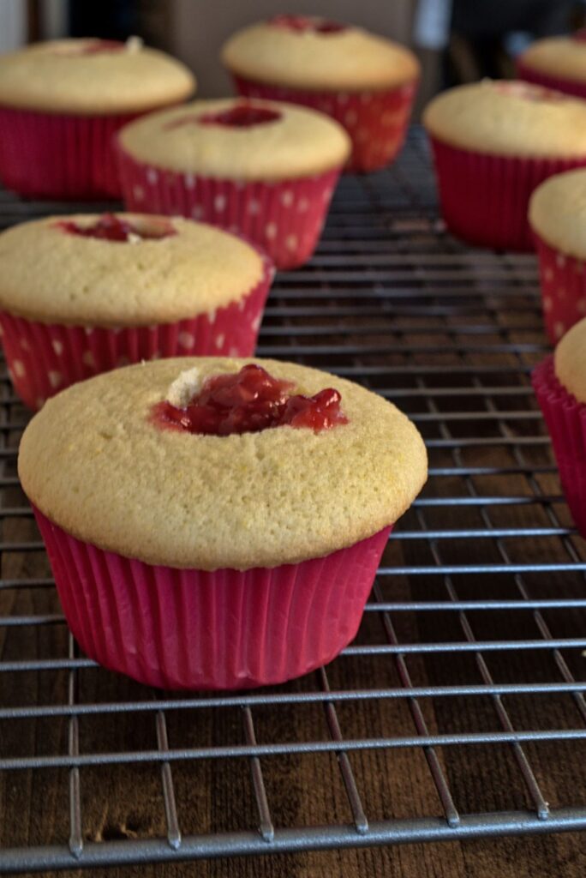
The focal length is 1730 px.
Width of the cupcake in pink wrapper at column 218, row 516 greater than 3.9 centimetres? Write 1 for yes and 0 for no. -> 1
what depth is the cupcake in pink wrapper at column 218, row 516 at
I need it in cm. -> Roughly 31 centimetres.
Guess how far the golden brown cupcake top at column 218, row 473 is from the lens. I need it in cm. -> Roughly 31 centimetres.
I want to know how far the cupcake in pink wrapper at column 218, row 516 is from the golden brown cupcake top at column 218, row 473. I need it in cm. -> Roughly 1 centimetre.
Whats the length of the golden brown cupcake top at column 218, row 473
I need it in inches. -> Roughly 3 inches.
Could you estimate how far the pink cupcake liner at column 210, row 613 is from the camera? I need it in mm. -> Roughly 318 millimetres.
